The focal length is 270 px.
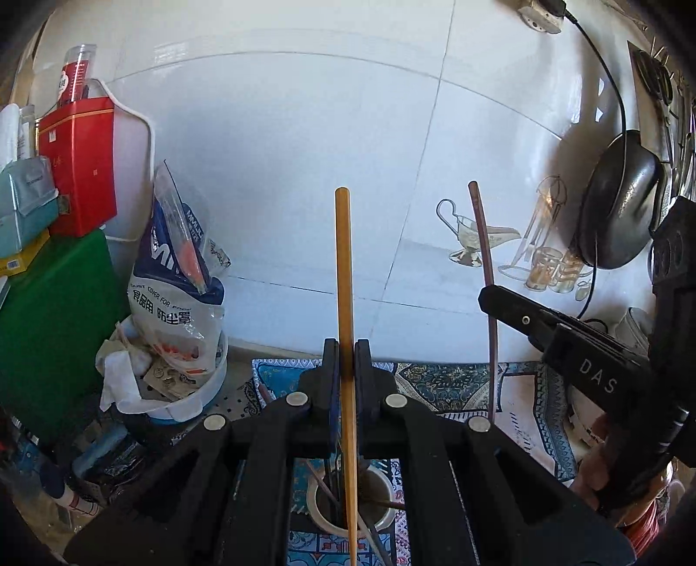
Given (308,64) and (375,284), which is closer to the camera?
(308,64)

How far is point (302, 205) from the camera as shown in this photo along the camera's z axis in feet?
0.982

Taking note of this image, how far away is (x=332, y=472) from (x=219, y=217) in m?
0.328

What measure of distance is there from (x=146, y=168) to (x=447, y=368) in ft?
1.848

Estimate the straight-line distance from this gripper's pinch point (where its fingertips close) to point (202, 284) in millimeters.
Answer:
155

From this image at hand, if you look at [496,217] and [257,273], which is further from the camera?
[257,273]

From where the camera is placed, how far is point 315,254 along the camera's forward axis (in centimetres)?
33.4

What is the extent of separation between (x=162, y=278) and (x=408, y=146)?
0.971 feet

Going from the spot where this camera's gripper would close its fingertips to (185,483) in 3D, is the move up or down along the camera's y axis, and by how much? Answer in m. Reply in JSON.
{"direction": "down", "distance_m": 0.020}

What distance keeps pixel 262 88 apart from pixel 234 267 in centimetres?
23.3

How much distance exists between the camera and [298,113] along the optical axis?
24.1cm

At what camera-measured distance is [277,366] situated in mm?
412

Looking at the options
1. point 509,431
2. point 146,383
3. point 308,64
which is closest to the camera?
point 308,64

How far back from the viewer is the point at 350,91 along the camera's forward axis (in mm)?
228

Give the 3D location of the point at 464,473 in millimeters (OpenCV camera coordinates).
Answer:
(33, 55, 56)

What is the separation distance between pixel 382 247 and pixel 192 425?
0.350 m

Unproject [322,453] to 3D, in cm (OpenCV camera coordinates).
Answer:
(-0.8, 5.2, 6.8)

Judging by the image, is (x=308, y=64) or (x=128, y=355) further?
(x=128, y=355)

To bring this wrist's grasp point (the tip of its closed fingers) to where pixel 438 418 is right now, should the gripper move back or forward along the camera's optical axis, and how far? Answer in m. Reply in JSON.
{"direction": "back", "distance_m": 0.059}

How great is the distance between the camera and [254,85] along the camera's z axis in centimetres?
22.0

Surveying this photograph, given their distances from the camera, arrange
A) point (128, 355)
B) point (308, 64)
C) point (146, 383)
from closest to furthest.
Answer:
1. point (308, 64)
2. point (128, 355)
3. point (146, 383)

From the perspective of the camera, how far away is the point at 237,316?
1.280ft

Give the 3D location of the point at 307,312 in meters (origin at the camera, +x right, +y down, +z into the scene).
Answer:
(-0.060, 0.047, 0.383)

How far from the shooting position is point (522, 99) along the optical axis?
21.1cm

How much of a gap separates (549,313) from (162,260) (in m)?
0.292

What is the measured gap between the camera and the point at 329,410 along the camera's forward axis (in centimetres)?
7.6

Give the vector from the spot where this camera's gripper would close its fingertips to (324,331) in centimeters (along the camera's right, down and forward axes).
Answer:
(-3.7, 4.4, 27.2)
